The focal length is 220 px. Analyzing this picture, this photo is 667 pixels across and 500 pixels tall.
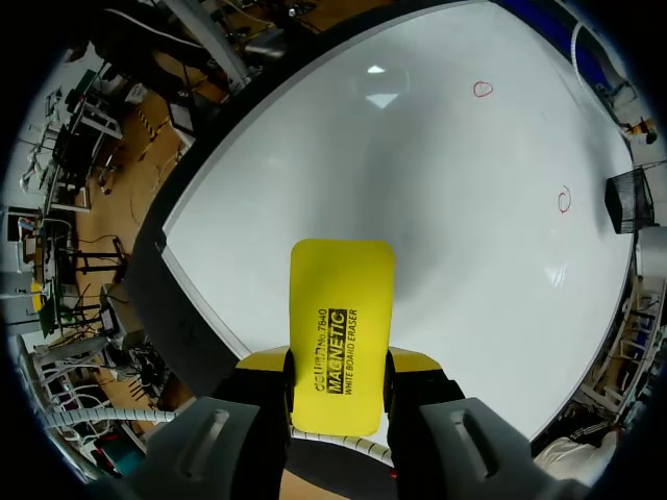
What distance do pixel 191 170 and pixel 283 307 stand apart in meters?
0.186

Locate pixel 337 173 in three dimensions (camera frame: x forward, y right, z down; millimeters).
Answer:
(172, -1, -67)

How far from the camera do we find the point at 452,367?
0.160 meters

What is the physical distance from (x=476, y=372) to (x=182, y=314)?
31.2cm

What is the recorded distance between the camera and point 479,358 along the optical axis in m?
0.157

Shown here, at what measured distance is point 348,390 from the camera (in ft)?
0.277

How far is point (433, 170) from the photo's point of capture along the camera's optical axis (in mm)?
163

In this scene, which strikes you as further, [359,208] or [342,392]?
[359,208]

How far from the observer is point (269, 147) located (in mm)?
180

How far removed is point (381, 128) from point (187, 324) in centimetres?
28.2

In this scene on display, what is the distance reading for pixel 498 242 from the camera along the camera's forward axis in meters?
0.156

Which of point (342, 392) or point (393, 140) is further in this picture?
point (393, 140)

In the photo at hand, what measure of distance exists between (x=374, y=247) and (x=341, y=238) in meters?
0.082

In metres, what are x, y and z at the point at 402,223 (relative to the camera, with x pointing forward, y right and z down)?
(0.166, 0.050, -0.025)

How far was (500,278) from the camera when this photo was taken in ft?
0.510

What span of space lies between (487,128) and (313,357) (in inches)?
9.57

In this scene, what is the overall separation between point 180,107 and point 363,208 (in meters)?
0.947

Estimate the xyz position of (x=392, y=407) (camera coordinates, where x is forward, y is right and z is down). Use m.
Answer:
(0.064, 0.019, 0.055)

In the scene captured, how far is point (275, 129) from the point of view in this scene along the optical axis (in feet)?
0.587

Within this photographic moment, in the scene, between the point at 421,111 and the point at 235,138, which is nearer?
the point at 421,111

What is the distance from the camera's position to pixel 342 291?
0.295 feet
